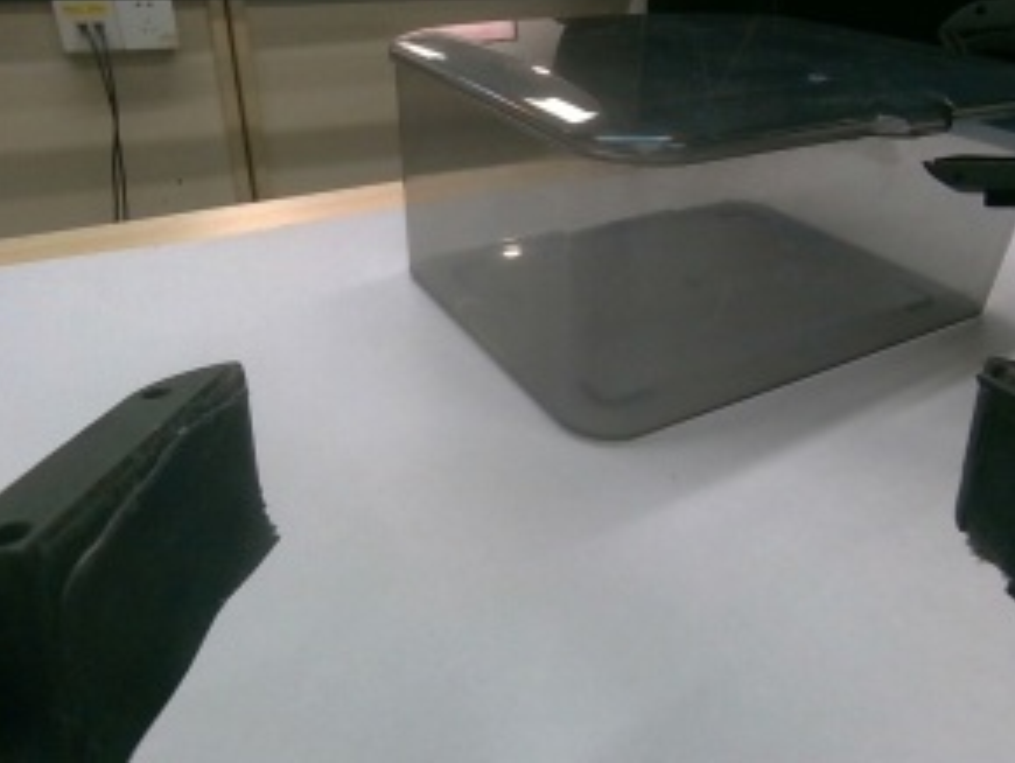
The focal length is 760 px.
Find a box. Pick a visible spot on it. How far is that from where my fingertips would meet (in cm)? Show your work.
Where the fingertips would meet: pixel (597, 394), depth ~ 11.4 cm
Box: pixel (687, 229), depth ~ 21.7 cm
Forward = object depth - fingertip depth = 21.7 - 11.4 = 10.3 cm
Right of the fingertips ~ 3.4 cm
Down from the fingertips ~ -4.0 cm
Total distance = sqrt(forward**2 + right**2 + down**2) = sqrt(10.3**2 + 3.4**2 + (-4.0)**2) = 11.6 cm
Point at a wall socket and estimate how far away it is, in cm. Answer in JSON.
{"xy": [138, 19], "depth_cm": 120.7}
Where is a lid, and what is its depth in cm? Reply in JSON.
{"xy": [663, 89], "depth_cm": 23.6}
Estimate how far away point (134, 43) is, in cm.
122.2
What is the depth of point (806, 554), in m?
0.212
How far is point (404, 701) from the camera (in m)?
0.169
